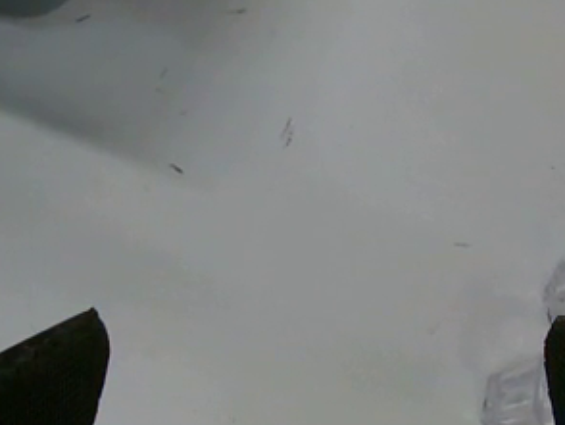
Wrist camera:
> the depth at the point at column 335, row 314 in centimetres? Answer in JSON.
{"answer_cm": 38.4}
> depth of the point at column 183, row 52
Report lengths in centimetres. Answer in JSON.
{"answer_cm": 40.3}
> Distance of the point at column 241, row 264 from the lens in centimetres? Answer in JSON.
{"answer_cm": 37.4}
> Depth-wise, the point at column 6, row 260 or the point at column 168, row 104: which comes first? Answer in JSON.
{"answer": "point at column 6, row 260"}
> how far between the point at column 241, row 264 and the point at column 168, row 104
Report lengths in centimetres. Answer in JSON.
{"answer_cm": 8.9}
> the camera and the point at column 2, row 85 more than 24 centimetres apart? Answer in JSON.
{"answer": true}
